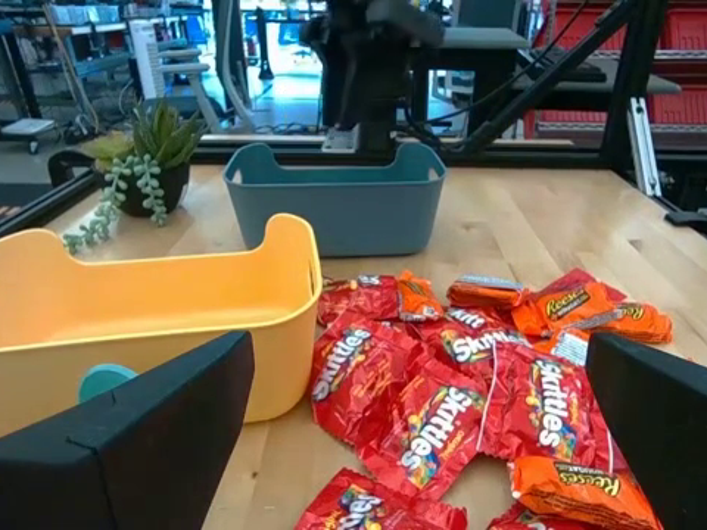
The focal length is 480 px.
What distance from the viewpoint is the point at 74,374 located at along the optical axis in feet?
0.76

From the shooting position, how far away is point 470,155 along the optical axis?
69.8 cm

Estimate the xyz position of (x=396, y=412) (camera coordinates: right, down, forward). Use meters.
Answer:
(0.025, 0.083, 0.266)

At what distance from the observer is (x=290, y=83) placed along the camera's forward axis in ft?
10.70

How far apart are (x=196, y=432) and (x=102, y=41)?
13.591 ft

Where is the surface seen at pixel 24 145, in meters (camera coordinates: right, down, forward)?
(-2.295, -0.840, 3.484)

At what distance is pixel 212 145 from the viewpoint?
75.8cm

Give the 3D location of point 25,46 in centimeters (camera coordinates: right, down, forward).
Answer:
(-225.8, -151.3, 345.0)

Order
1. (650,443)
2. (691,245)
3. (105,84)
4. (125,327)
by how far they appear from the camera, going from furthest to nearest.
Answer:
(105,84)
(691,245)
(125,327)
(650,443)

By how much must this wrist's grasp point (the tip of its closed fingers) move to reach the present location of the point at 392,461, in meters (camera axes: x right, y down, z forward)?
(0.003, 0.083, 0.140)

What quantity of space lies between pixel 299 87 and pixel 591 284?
10.446ft

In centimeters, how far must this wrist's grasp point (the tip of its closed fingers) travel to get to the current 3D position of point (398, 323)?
24.4

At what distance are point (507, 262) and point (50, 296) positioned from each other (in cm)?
37.4

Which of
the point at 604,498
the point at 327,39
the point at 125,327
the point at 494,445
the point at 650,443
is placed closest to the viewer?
the point at 650,443

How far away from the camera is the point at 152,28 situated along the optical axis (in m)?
3.21

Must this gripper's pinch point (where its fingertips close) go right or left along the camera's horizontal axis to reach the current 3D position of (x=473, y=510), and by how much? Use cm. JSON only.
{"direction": "right", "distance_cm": 4.1}

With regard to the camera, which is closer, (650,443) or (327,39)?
(650,443)

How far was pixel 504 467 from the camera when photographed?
247 millimetres

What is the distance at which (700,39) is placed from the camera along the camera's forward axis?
2208 mm

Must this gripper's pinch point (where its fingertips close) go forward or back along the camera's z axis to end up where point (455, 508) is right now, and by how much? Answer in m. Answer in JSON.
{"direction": "forward", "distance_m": 0.109}

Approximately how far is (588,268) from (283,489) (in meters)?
0.34

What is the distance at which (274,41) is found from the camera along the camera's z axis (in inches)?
132.00

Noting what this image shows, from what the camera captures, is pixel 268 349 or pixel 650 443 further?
pixel 268 349

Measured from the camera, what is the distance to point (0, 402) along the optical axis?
0.23 meters

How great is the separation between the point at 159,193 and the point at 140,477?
49.6 cm

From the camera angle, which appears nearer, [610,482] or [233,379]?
[233,379]

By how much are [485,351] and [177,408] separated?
24.5 cm
